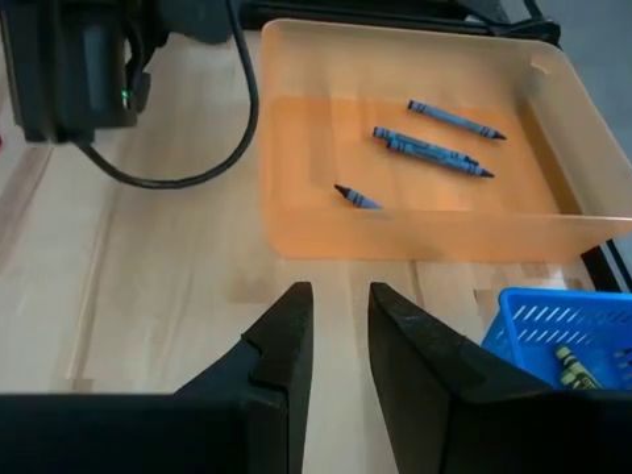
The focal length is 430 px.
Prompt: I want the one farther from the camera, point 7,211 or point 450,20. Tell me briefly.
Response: point 450,20

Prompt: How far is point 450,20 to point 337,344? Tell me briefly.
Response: Estimated: 37.0 centimetres.

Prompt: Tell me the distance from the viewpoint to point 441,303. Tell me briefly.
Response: Somewhere near 29.2 centimetres.

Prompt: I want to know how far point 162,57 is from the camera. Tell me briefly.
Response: Approximately 39.4 centimetres.

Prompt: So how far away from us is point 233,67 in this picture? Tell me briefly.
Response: I'd estimate 39.8 centimetres.

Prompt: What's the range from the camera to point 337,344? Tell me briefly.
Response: Approximately 26.7 centimetres.

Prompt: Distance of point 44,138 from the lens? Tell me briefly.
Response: I'd say 20.2 centimetres.

